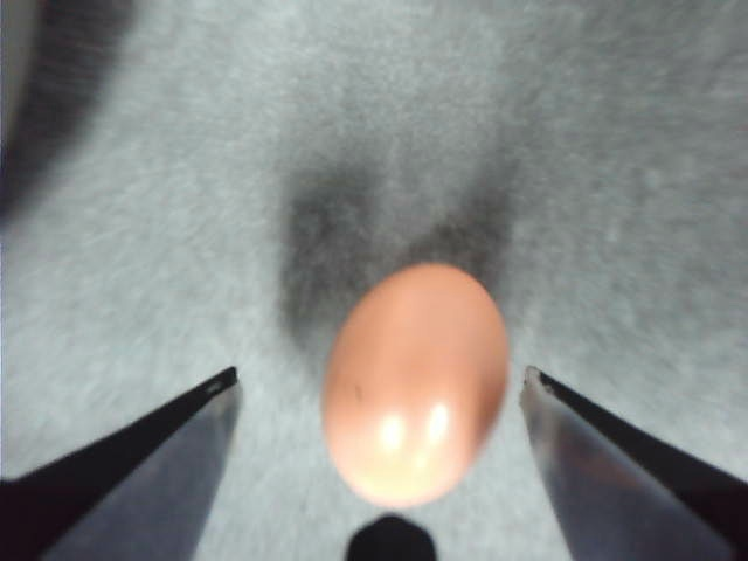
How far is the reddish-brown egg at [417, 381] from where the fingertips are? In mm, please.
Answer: 26mm
